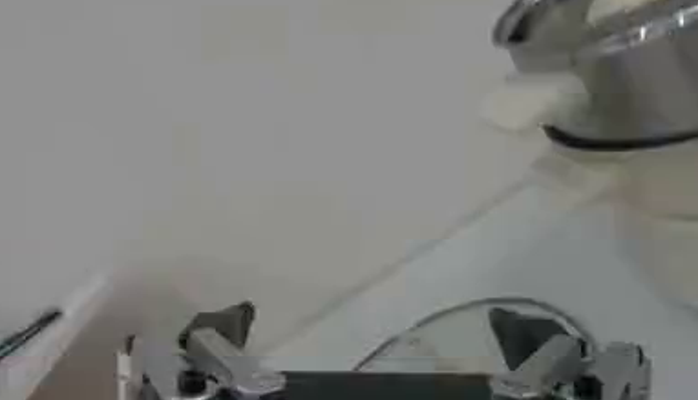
In the depth comparison of the point at x=576, y=48 and the point at x=88, y=355, the closer one is the point at x=576, y=48.
Taking depth into account, the point at x=90, y=92 and the point at x=143, y=315 are 0.283 metres apart.
Relative to the camera, the point at x=433, y=344 sits at a depth of 0.564 metres.
The estimated distance from the point at x=240, y=92 to the point at x=454, y=243 is 0.297 metres.
